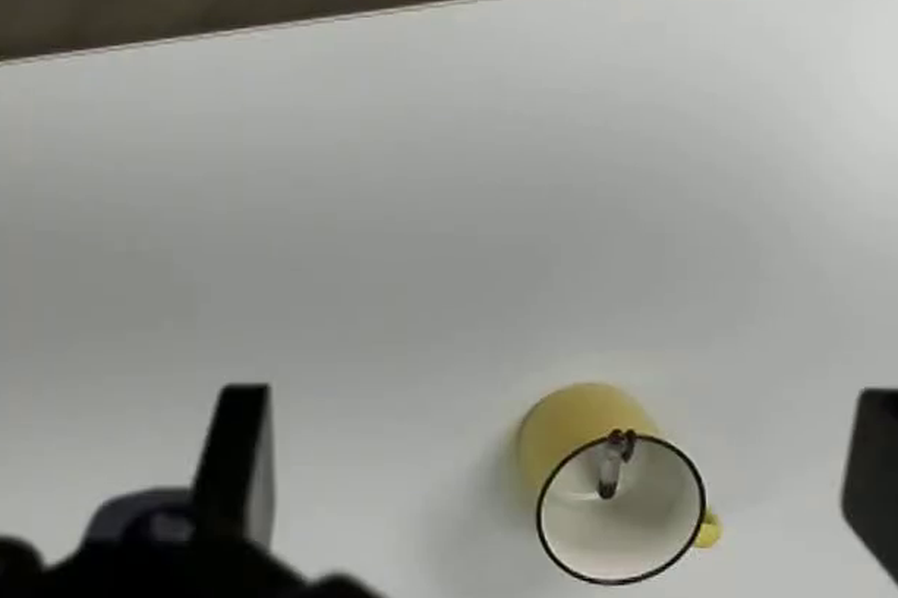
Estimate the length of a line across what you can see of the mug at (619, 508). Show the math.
Physical span ≈ 11.8 cm
Opposite edges: (560, 388), (653, 575)
Span in the image = √((653 − 560)² + (575 − 388)²) = 209 px
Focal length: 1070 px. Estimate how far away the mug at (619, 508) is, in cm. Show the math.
Depth = focal length × physical span ÷ span in the image = 1070 × 11.8 ÷ 209 = 60.4 cm
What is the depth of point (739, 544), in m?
0.702
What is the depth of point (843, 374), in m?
0.664
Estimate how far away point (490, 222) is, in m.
0.614
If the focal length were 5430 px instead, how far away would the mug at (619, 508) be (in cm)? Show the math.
Depth = focal length × physical span ÷ span in the image = 5430 × 11.8 ÷ 209 = 306.6 cm
